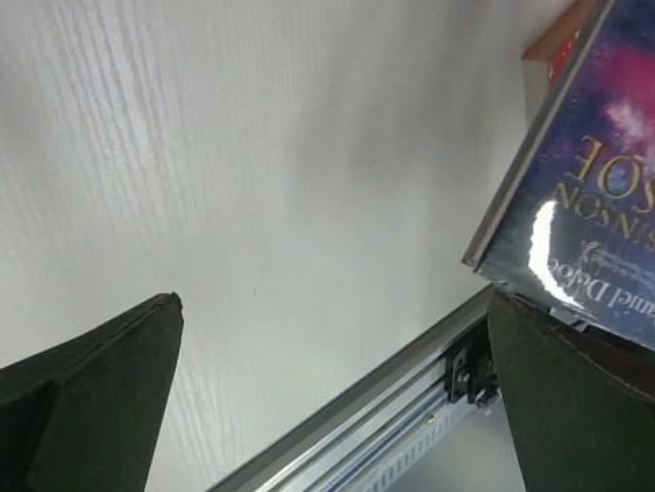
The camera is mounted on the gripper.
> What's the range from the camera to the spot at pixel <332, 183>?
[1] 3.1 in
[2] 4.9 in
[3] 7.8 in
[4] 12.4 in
4
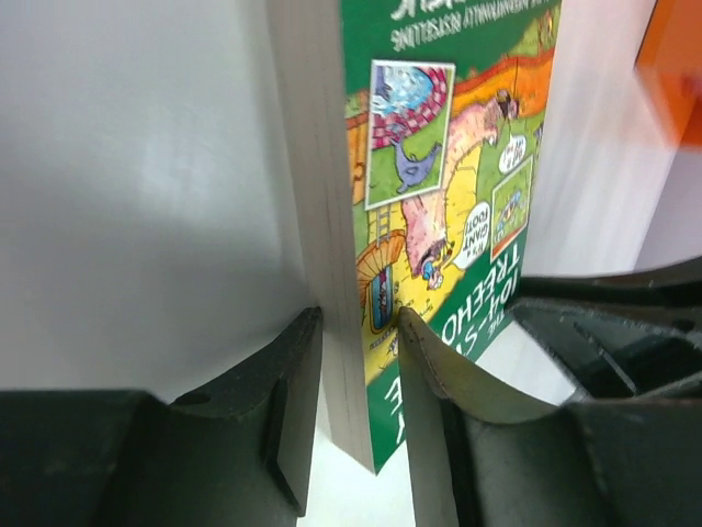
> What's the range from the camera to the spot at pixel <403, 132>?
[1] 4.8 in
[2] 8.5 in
1
